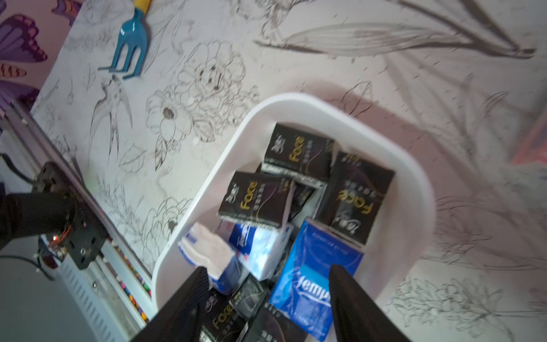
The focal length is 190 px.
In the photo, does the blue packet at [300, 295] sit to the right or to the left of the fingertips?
right
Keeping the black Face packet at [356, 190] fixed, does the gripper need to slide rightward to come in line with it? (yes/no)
yes
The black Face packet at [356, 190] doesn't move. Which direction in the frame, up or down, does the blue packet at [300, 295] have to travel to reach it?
up
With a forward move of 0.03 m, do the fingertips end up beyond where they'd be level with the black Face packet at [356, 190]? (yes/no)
no
